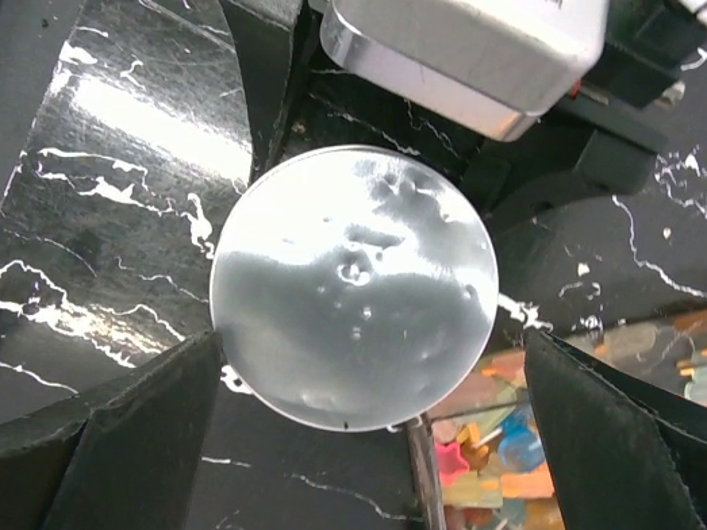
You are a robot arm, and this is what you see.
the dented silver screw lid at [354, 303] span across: 8 centimetres
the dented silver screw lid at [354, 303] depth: 15 centimetres
